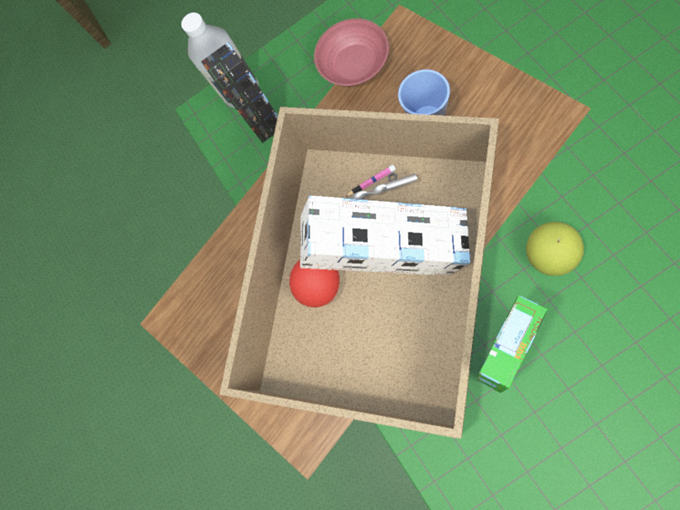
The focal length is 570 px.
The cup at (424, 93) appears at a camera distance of 33.7 inches.
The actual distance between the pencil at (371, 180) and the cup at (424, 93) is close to 6.0 inches.
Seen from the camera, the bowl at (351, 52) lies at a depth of 36.9 inches.
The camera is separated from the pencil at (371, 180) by 34.0 inches.
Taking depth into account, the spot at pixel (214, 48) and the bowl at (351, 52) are 9.1 inches apart.
